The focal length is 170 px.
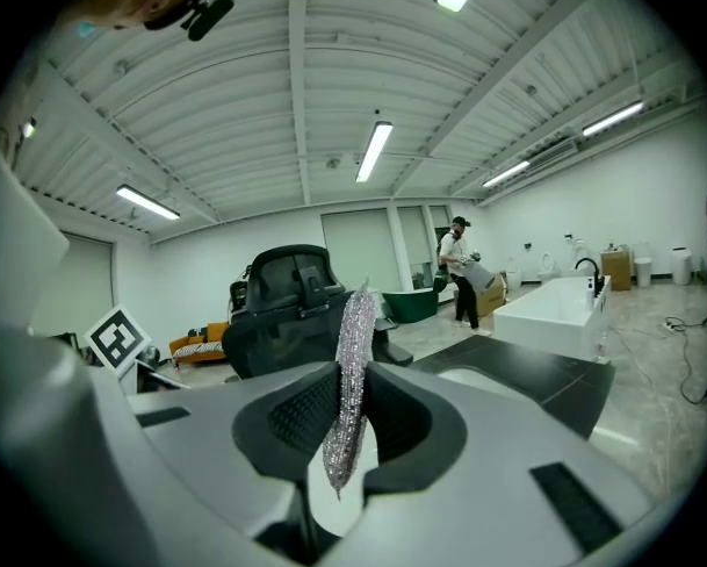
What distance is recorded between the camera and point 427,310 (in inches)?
130.12

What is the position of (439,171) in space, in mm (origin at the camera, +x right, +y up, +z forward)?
(1761, 2297, 2995)

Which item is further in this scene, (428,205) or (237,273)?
(428,205)

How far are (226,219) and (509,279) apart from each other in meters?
6.54

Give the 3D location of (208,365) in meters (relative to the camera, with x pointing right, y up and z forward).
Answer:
(-2.566, -1.466, 2.450)

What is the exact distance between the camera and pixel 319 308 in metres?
0.52

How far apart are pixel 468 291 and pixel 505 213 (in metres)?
3.16

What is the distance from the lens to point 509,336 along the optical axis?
1057mm

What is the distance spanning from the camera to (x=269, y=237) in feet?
10.94

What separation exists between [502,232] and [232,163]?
6.04 m

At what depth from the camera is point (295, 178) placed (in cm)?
262.6

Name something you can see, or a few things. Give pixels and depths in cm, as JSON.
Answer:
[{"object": "scouring cloth", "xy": [353, 356], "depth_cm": 10.4}]

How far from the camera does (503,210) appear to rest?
351.8 centimetres

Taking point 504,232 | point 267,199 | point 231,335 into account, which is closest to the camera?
point 231,335

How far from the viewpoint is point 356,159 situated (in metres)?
2.44

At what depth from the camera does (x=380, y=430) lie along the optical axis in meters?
0.09

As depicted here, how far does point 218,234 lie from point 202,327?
1.98 meters

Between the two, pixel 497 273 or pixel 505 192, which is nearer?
pixel 497 273
